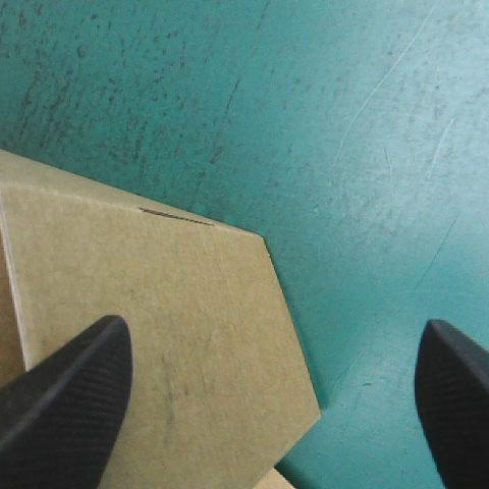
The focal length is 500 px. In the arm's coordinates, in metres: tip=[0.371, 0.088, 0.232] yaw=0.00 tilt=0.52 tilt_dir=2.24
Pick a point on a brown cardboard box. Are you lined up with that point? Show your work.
Brown cardboard box: pixel (50, 250)
Going straight down, the gripper lands at: (367, 294)
Gap right in the image: about -0.048 m
Gap up in the image: about 0.024 m
Image right, in the arm's axes = (cos(yaw), sin(yaw)) = (cos(0.00), sin(0.00)) = (1.000, 0.000)
Image up, in the arm's axes = (-sin(yaw), cos(yaw)) = (0.000, 1.000)
Move = gap right * image right + gap up * image up = -0.048 * (1.000, 0.000) + 0.024 * (0.000, 1.000) = (-0.048, 0.024) m
Target = tip + move = (0.371, 0.088) + (-0.048, 0.024) = (0.323, 0.112) m
Distance to move = sqrt((-0.048)^2 + 0.024^2) = 0.054 m
Lined up (within 0.02 m)? 0.054 >= 0.02, so no
